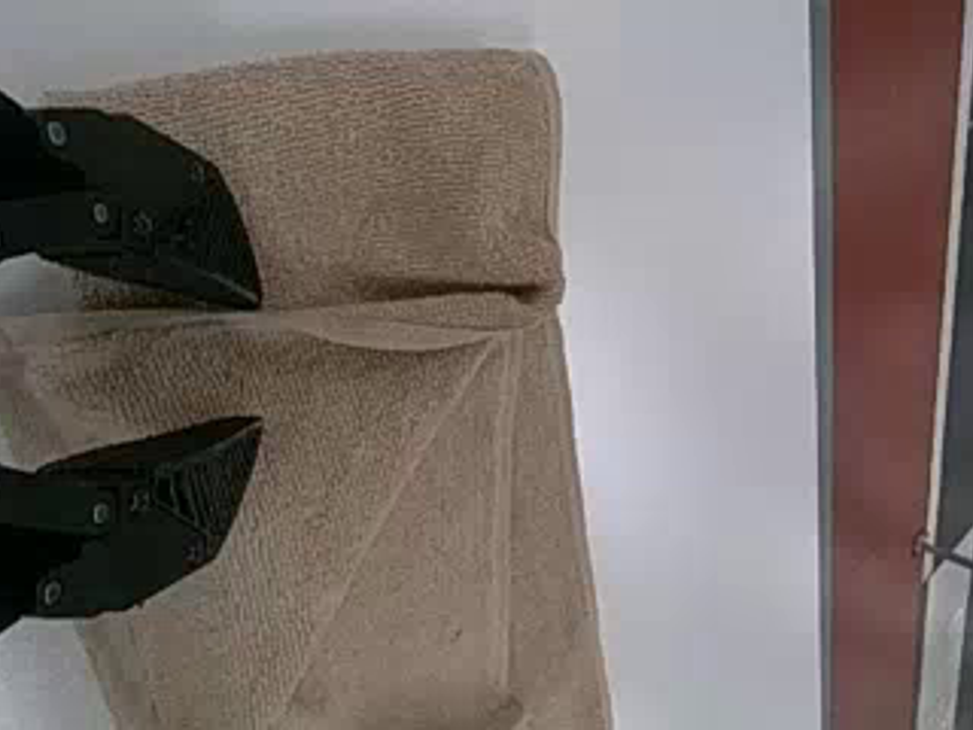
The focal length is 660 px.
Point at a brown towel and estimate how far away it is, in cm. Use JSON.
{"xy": [384, 612], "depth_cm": 27.2}
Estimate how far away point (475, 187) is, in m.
0.238
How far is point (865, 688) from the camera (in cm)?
293.2
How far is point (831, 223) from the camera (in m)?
1.964
